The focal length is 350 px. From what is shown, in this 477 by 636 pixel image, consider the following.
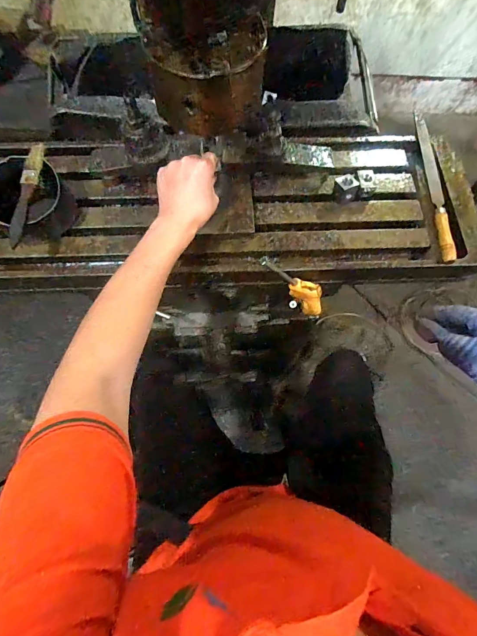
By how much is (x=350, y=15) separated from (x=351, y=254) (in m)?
1.36

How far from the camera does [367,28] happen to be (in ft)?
4.41

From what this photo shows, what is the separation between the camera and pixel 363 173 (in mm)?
506

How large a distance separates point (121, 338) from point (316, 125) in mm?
470

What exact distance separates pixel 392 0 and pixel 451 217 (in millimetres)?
1313

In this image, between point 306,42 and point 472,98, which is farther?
point 472,98

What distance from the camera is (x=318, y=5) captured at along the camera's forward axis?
4.174 feet

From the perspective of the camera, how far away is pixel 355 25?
1.33 meters

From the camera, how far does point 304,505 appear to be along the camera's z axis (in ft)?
1.35

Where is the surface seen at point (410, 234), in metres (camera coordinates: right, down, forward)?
(0.249, -0.125, 0.508)

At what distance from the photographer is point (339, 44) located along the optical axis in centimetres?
61.9

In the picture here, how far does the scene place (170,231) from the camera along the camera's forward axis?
389 millimetres

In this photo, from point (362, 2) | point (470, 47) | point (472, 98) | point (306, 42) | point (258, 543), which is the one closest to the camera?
point (258, 543)

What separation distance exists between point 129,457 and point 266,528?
0.18 meters

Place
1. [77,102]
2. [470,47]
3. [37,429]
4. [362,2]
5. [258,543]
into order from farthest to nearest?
[470,47]
[362,2]
[77,102]
[258,543]
[37,429]

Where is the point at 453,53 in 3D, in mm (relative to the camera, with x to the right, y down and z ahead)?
(939, -1160, 1479)

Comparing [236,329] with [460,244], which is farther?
[236,329]

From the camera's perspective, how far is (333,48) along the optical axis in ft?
2.06

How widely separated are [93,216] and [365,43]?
1.53 metres

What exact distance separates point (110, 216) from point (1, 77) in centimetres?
110.6

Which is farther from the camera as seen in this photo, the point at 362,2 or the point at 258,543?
the point at 362,2

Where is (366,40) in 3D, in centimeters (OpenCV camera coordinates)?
(52.9, -115.1, 138.9)

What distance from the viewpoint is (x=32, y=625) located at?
163 mm
